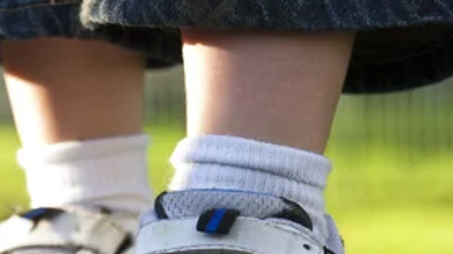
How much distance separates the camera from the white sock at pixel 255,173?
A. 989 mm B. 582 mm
A
